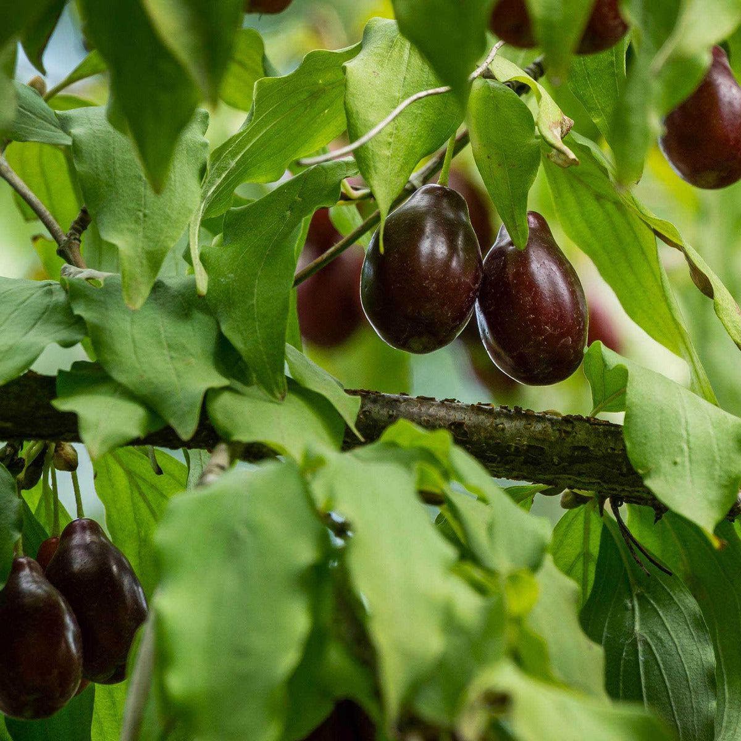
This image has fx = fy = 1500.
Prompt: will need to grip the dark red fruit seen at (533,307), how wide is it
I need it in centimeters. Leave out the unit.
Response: 1.6

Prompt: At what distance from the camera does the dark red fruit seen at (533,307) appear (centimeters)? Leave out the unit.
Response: 21.3

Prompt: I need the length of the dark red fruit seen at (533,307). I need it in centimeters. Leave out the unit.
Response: 2.5

